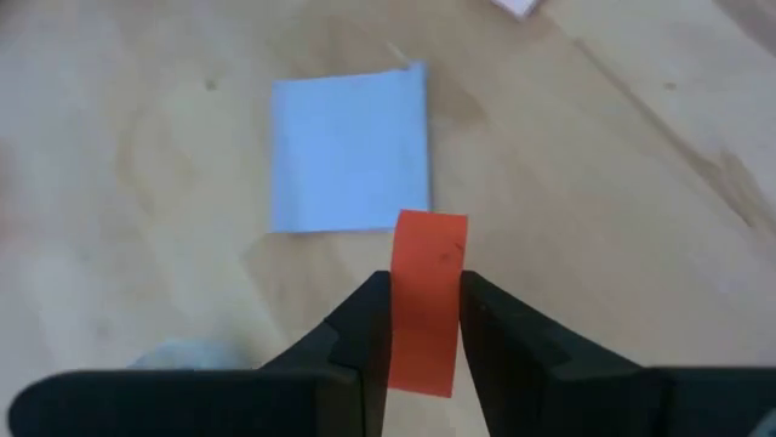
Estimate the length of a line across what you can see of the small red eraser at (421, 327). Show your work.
True size ≈ 4.7 cm
Opposite edges: (415, 392), (432, 213)
Apparent size = sqrt((432 - 415)^2 + (392 - 213)^2) = 180 px
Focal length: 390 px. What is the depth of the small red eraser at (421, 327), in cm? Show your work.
Depth = focal length * true size / apparent size = 390 * 4.7 / 180 = 10.2 cm
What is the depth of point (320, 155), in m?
0.19
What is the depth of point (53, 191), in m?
0.25
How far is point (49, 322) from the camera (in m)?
0.24
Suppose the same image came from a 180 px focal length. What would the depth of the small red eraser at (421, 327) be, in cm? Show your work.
Depth = focal length * true size / apparent size = 180 * 4.7 / 180 = 4.7 cm
